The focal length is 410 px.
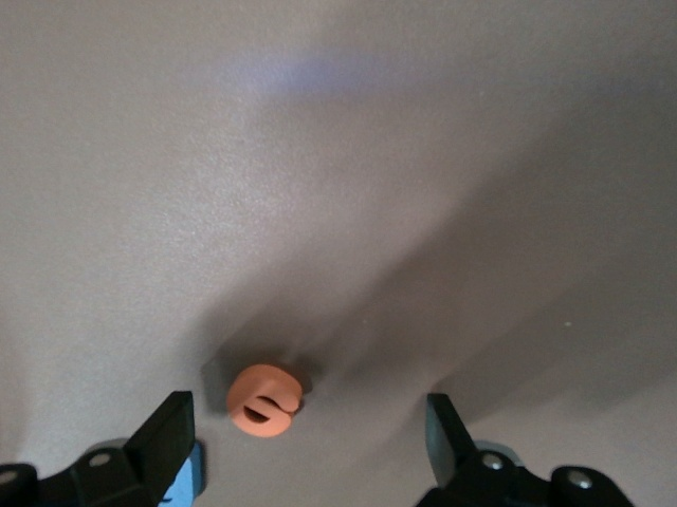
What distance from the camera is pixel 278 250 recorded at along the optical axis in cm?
13.8

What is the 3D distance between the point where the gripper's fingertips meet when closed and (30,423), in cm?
11.9

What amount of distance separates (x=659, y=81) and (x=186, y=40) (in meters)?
0.137

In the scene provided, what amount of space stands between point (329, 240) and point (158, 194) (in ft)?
0.196

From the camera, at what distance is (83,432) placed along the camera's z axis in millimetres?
168

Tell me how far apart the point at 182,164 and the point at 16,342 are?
10.2 centimetres

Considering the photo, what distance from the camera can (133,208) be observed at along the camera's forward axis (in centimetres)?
13.9

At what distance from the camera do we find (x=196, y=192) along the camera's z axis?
0.445ft

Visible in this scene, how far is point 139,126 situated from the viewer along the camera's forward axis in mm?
132

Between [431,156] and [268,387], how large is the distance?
0.095m

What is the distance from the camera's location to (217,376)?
15.4 cm

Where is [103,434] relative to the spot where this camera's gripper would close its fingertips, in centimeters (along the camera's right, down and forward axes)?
(-8.7, 1.4, 0.3)

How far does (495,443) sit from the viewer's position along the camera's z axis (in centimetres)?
15.0

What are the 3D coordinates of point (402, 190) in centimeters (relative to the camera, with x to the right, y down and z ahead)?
(1.9, -2.0, 12.9)

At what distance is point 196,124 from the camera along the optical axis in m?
0.130

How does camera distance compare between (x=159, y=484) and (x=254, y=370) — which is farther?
(x=254, y=370)

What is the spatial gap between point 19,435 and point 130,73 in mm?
157

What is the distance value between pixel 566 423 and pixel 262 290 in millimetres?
118

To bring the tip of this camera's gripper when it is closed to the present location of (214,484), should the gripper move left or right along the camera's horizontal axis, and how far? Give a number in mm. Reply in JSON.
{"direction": "left", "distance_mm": 42}

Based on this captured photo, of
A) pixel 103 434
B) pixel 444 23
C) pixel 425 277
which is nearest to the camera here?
pixel 444 23

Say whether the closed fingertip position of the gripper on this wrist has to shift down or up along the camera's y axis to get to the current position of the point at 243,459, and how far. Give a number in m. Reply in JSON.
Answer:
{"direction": "down", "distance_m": 0.023}

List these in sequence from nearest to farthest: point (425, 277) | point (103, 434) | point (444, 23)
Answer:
point (444, 23) → point (425, 277) → point (103, 434)

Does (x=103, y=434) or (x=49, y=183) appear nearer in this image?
(x=49, y=183)

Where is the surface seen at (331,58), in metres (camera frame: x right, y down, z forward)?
(-0.003, -0.058, 0.121)

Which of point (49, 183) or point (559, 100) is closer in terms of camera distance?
point (559, 100)

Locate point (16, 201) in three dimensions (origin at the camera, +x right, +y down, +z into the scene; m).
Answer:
(-0.115, -0.019, 0.143)

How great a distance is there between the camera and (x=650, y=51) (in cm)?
11.2
